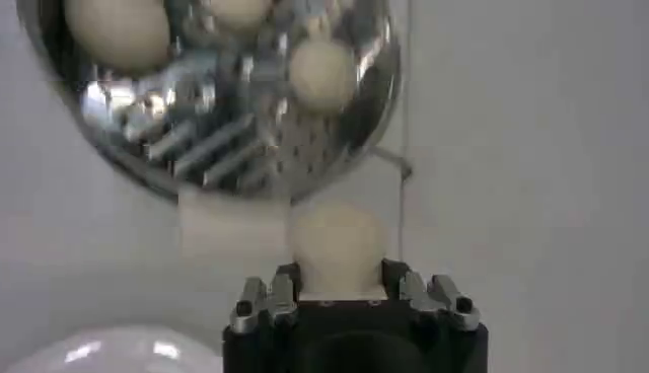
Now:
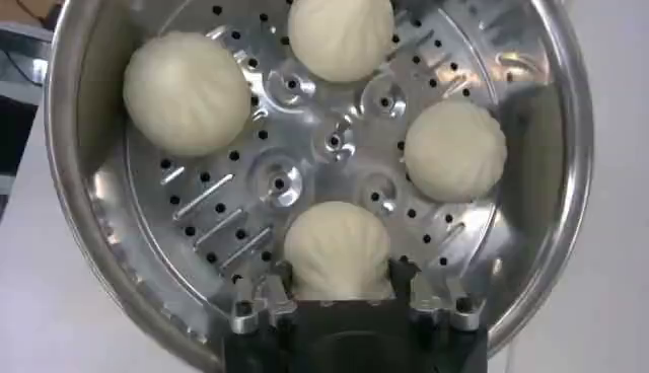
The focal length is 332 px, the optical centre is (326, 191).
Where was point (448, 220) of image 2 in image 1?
[326, 123]
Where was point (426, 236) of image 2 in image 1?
[311, 135]
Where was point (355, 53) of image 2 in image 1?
out of view
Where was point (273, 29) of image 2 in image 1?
out of view
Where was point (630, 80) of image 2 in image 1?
[457, 59]
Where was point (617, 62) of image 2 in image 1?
[446, 46]
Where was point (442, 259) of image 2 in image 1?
[324, 151]
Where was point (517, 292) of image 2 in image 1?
[364, 140]
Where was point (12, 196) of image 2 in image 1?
out of view
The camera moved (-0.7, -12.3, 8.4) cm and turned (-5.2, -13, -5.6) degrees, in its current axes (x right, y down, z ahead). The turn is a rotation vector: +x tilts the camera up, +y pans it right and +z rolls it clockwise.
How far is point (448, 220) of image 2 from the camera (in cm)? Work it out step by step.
Match in image 1: (326, 123)
Lens distortion: small
With the camera's turn undone = (326, 123) rotated by (5.2, 13, 5.6) degrees = (412, 93)
Parallax in y = 93 - 220 = -127 px
Pixels from centre = 93 - 191 = -98 px
Depth = (focal length * move down - pixels from centre * move ahead) / parallax = (332 * (-12.3) - (-98) * 8.4) / (-127) = (-4083.6 - (-823.2)) / (-127) = -3260.4 / (-127) = 25.7 cm
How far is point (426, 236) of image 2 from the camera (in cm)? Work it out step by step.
Match in image 1: (311, 135)
Lens distortion: small
With the camera's turn undone = (311, 135) rotated by (5.2, 13, 5.6) degrees = (395, 105)
Parallax in y = 105 - 236 = -131 px
Pixels from centre = 105 - 191 = -86 px
Depth = (focal length * move down - pixels from centre * move ahead) / parallax = (332 * (-12.3) - (-86) * 8.4) / (-131) = (-4083.6 - (-722.4)) / (-131) = -3361.2 / (-131) = 25.7 cm
